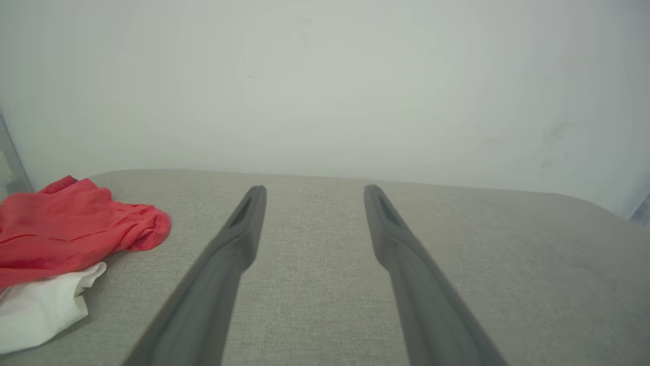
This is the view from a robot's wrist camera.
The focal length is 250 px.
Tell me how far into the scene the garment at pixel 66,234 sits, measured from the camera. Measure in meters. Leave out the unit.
0.244
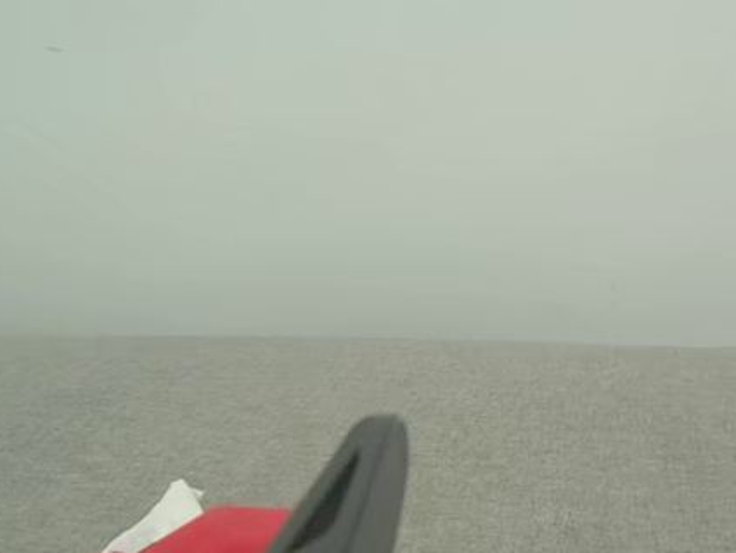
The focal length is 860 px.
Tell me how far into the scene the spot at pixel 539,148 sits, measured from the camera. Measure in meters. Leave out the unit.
0.611
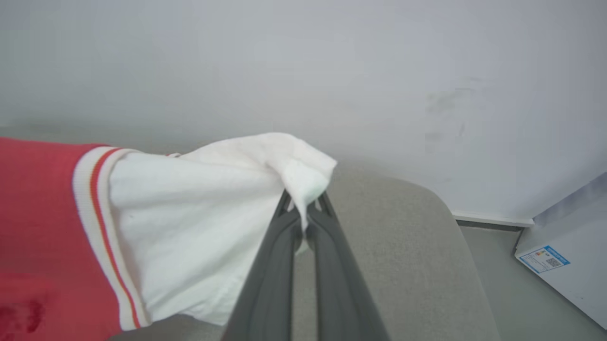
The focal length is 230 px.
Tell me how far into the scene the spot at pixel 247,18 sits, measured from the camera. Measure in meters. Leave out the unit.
0.376
